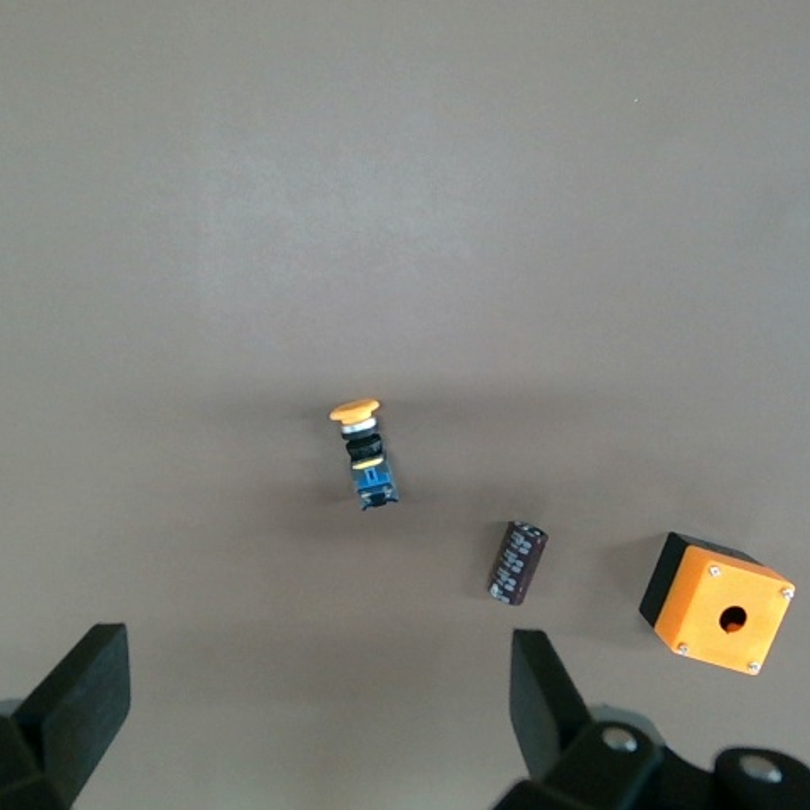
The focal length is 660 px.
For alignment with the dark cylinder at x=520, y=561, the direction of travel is right.
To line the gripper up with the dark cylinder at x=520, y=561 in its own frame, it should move 5 inches to the right and 4 inches down.
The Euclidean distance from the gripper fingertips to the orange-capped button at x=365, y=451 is 13 inches.
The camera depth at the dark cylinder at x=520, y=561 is 20 inches.
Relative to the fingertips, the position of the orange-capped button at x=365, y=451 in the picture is higher.
